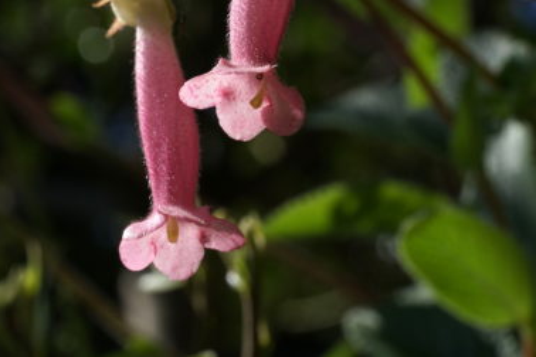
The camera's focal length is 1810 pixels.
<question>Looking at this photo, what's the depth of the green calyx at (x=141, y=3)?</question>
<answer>I'd estimate 18.7 cm.</answer>
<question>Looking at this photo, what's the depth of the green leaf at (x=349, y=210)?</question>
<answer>I'd estimate 25.2 cm.</answer>
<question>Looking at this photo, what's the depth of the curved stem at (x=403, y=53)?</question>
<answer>I'd estimate 25.3 cm.</answer>
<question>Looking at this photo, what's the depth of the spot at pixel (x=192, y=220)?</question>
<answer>I'd estimate 17.5 cm.</answer>
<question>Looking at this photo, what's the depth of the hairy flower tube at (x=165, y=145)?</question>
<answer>I'd estimate 17.9 cm.</answer>
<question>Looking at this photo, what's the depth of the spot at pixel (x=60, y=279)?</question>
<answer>I'd estimate 27.3 cm.</answer>
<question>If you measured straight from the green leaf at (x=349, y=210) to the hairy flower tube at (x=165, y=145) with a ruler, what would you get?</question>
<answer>7.8 cm or so.</answer>
